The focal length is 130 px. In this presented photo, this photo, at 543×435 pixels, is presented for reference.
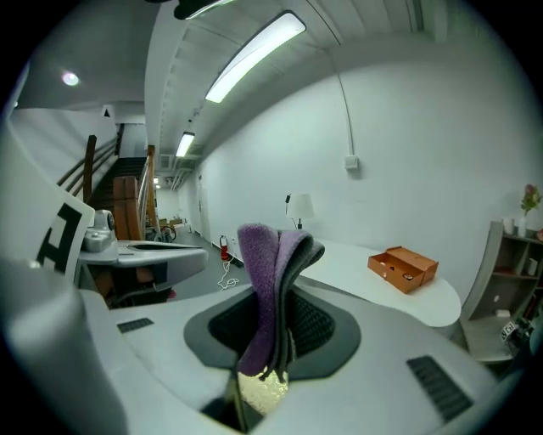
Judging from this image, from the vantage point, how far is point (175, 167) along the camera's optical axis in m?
3.514

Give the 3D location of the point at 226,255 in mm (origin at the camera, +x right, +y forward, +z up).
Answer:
(-872, 2328, -653)

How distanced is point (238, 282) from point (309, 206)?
1.401m

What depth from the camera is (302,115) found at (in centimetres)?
97.1

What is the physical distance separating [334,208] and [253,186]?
1033 millimetres

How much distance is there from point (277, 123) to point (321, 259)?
137.8cm

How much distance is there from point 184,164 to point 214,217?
2.546 m

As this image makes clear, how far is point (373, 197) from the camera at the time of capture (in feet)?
2.360

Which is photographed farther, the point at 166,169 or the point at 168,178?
the point at 168,178

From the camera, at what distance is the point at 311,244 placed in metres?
0.096

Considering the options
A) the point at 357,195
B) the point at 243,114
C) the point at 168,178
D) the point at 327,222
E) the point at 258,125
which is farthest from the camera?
the point at 168,178

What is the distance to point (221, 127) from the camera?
6.926ft

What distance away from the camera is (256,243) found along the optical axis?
9.5 cm

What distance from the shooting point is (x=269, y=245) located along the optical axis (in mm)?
96

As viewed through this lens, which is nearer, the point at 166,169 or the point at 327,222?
the point at 327,222

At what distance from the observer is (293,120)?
1046 millimetres

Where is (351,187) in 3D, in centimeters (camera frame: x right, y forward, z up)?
(56.2, 81.4, 24.0)

